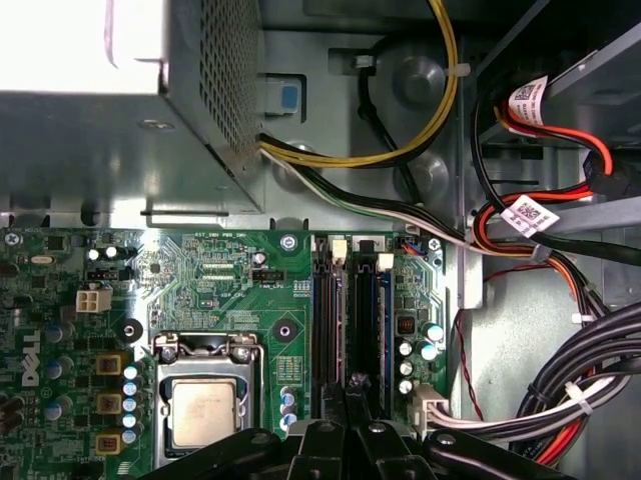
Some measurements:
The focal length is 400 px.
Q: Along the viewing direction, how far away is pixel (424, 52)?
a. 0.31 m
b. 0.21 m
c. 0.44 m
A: b
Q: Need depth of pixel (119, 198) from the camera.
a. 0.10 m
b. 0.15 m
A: b
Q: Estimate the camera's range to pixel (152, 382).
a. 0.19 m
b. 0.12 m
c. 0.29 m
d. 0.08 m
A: a
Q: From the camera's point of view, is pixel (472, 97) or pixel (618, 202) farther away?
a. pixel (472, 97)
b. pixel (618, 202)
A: a
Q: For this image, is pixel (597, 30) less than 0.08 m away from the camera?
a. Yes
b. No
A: b
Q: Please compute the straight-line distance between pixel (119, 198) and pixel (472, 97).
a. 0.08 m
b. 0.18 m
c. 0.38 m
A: b
